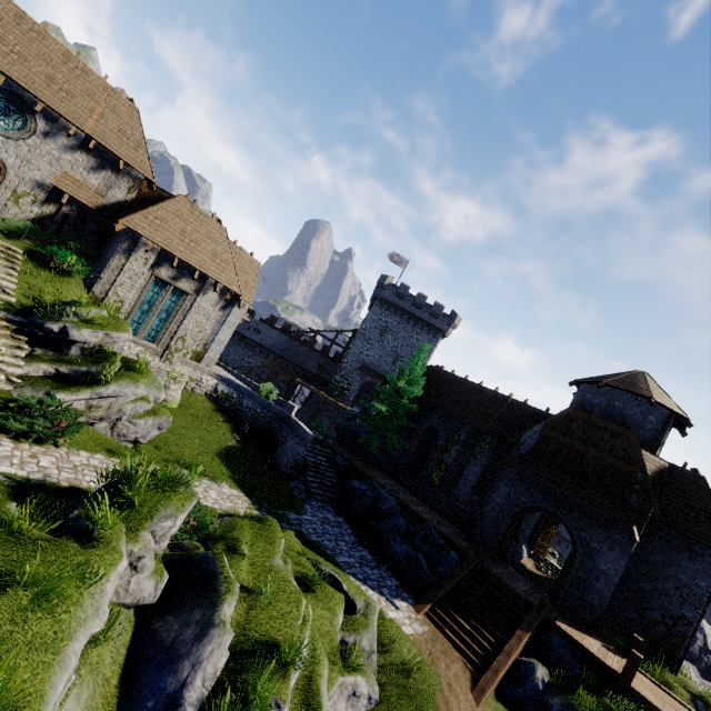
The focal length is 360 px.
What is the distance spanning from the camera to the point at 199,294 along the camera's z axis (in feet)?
67.7

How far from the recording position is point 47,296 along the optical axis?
1537 centimetres

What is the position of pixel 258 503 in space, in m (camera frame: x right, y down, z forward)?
(-4.20, 6.40, 15.35)

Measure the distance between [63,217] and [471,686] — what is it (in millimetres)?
26695

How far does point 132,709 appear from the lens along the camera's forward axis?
6258 millimetres

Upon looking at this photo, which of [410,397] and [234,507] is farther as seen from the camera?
[410,397]

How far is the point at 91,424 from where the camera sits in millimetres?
12711

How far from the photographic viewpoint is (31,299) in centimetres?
1456

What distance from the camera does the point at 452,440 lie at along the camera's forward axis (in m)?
25.3

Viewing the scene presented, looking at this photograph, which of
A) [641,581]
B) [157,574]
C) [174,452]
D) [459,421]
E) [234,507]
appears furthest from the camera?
[459,421]

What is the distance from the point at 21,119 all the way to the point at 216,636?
22.7 metres

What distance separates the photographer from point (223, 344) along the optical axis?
2573 centimetres

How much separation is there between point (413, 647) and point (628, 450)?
1342 centimetres

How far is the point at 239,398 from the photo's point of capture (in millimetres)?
24047

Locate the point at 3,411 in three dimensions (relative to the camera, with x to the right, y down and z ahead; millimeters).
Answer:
(-10447, 1667, 10562)

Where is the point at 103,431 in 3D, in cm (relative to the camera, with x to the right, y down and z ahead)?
(-938, 284, 1326)

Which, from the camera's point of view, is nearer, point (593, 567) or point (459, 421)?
point (593, 567)

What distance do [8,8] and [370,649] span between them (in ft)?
95.9

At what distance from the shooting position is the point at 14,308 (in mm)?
13648

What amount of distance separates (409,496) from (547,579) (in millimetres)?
11931

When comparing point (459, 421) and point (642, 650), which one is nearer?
point (642, 650)

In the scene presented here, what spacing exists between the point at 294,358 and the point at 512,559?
3218 centimetres

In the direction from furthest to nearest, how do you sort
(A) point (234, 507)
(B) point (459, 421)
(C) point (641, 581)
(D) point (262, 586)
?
(B) point (459, 421) > (C) point (641, 581) > (A) point (234, 507) > (D) point (262, 586)
